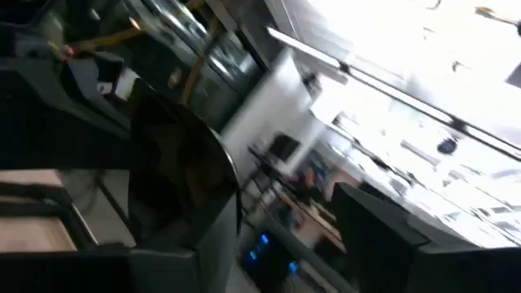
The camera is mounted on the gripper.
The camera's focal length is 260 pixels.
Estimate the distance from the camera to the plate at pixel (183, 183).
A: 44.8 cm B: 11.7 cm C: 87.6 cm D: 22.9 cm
B
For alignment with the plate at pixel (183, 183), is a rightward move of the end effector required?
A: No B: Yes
A
